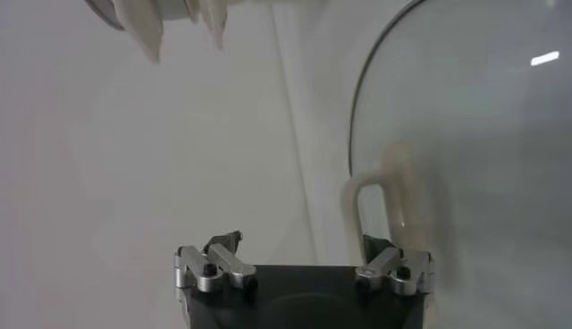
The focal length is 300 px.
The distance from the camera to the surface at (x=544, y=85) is 13.2 cm.
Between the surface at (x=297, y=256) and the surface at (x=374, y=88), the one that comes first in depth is the surface at (x=374, y=88).
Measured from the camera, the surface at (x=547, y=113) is 13.4 cm away.
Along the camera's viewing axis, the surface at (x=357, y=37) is 28.0 cm out.
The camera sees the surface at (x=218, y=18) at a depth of 24.9 cm.
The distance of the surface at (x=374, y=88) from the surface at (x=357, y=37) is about 5.5 cm.
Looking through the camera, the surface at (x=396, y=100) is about 24.1 cm away.
